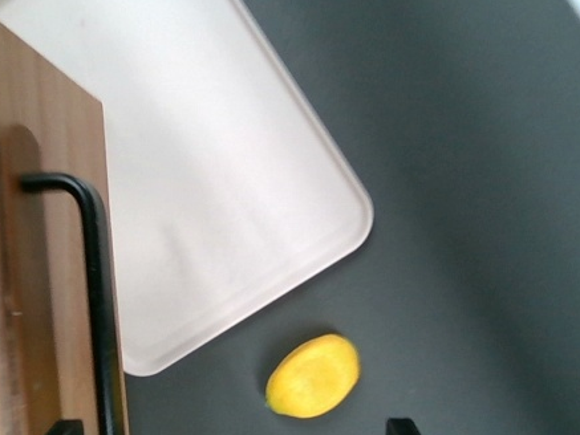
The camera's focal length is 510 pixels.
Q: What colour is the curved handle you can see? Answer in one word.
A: Black
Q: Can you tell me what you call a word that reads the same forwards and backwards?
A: A palindrome
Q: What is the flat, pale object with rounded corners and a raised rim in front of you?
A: It looks like a tray.
Q: Estimate how far from the lens the handle bar @ x=101, y=358 is. I need it in centimeters. Return JSON.
A: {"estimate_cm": 18.0}
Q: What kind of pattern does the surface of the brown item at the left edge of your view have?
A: Wood grain
Q: What is the depth value of the spot at pixel x=516, y=147? I need it in centimeters. Return JSON.
A: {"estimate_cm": 44.7}
Q: How much more distant than the spot at pixel x=8, y=415 is the cream tray @ x=190, y=159? I need it in centimeters. Return JSON.
A: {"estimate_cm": 29.3}
